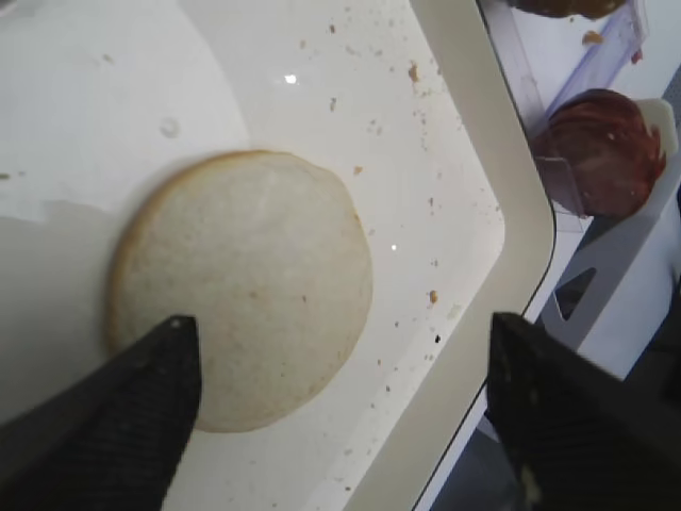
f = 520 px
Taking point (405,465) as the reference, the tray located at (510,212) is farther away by 4.6 cm.
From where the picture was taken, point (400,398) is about 24.8 cm away.
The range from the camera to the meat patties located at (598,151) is 25.1 cm.
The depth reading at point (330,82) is 19.5 cm.
